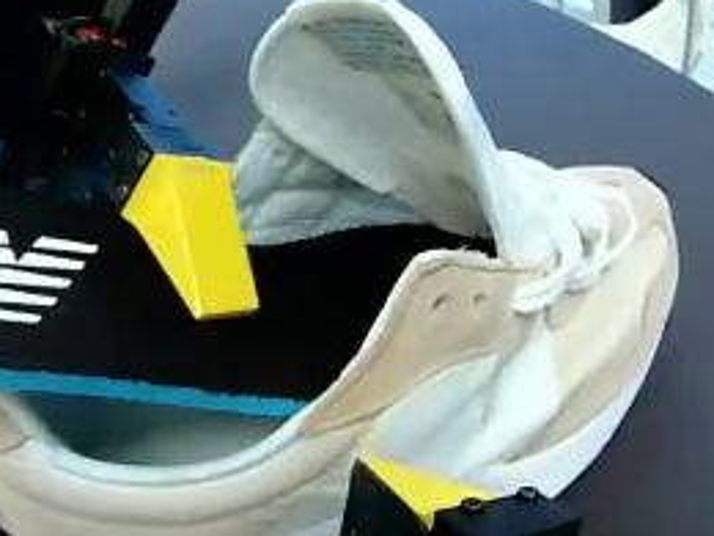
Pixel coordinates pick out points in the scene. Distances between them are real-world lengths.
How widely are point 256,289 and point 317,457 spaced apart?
0.046 m

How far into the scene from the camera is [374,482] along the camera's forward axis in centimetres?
10.4

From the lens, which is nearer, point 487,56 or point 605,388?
point 605,388

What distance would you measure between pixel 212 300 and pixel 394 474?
0.057 m

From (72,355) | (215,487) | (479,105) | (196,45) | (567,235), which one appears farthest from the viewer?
(196,45)

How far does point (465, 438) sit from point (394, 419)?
0.031 m

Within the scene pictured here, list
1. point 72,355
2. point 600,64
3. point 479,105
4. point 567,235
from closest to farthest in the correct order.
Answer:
point 72,355 < point 567,235 < point 479,105 < point 600,64

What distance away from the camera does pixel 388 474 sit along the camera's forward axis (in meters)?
0.105

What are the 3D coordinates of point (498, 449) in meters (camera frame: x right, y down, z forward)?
(0.044, 0.051, 0.162)

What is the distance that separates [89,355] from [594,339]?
15.0 centimetres

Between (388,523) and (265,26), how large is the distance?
24.13 inches

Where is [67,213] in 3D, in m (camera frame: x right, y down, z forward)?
(-0.068, -0.013, 0.125)

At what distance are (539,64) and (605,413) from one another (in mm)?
370

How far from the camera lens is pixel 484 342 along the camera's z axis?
0.147m

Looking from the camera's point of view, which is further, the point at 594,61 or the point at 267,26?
the point at 267,26

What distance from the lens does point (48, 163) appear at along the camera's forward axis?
16.9cm

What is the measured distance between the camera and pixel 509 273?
0.143 m

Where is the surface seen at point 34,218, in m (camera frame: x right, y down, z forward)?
(-0.072, -0.011, 0.116)

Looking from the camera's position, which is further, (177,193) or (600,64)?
(600,64)

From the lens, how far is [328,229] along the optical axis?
0.192 m

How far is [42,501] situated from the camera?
0.111m

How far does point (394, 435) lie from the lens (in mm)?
138

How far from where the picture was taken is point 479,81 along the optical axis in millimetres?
455
